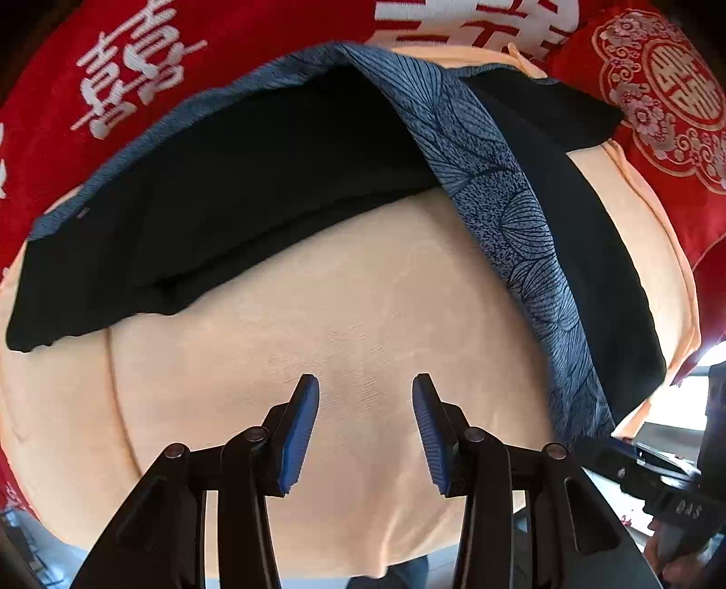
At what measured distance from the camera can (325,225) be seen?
159 millimetres

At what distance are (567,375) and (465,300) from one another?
8.8 cm

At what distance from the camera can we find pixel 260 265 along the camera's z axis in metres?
0.16

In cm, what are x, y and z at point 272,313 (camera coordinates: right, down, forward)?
(-5.3, 0.4, 15.2)

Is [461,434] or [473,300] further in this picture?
[473,300]

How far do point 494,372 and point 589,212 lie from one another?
142 millimetres

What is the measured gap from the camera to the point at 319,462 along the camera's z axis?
0.448ft

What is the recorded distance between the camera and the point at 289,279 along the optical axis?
15.6 centimetres

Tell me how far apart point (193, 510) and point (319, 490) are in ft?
0.31

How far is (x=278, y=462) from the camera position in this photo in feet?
0.23

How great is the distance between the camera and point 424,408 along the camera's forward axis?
95mm

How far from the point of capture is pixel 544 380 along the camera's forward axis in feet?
0.50

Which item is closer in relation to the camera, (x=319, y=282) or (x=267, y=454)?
(x=267, y=454)

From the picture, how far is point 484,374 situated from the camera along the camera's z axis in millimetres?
152

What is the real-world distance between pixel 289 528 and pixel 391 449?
85 mm

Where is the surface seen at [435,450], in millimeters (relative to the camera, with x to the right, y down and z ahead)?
(22, 46, 79)

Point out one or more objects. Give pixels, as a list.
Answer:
- pants [254,190]

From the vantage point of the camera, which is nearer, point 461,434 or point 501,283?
point 461,434
